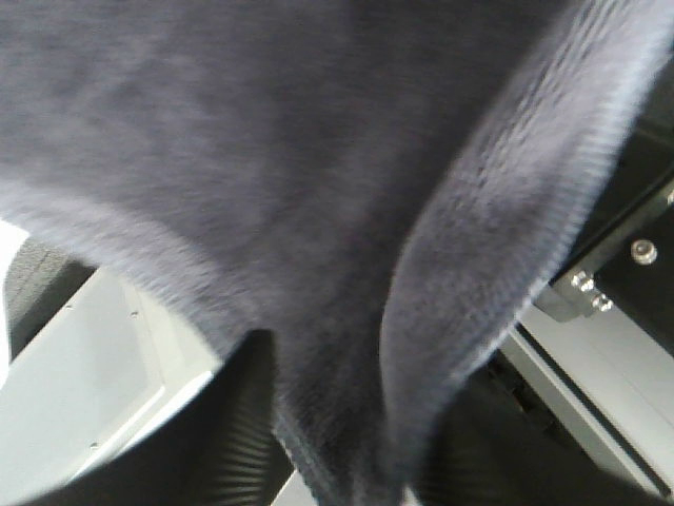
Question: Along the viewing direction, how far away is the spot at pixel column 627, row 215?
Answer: about 22.0 centimeters

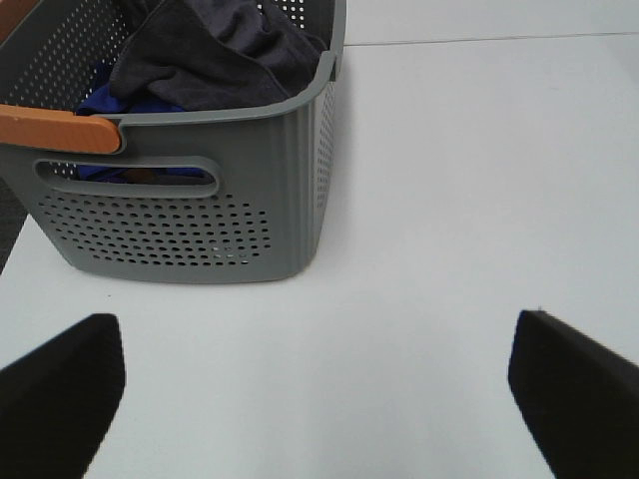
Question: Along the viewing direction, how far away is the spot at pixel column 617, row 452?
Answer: about 8.4 centimeters

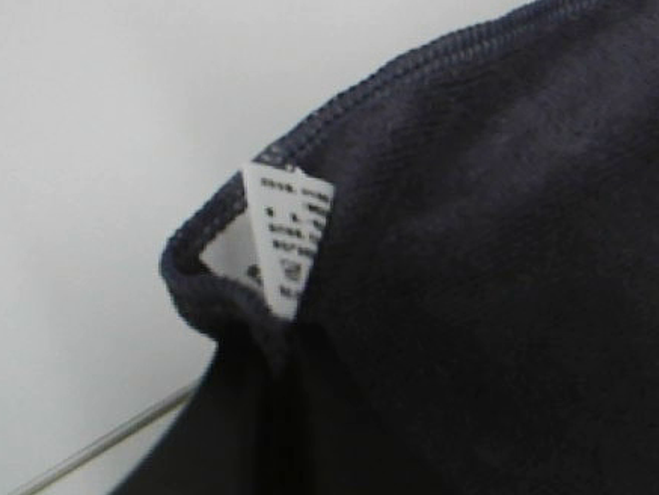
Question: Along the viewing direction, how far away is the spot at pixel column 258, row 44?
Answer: about 29.4 centimeters

